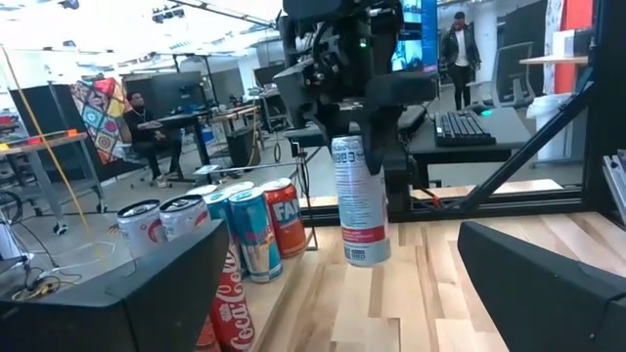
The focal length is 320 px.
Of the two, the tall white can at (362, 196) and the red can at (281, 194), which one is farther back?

Looks like the red can.

